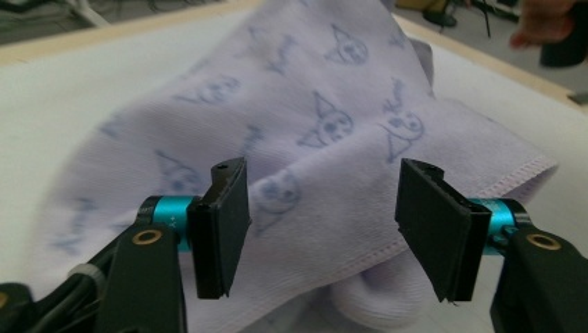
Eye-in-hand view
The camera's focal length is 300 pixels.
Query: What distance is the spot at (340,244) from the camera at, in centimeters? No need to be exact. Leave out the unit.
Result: 13
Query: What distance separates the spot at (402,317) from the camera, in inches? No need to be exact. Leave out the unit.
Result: 5
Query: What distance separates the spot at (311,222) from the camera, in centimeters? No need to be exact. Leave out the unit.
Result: 13
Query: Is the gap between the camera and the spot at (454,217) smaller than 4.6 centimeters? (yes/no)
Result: No
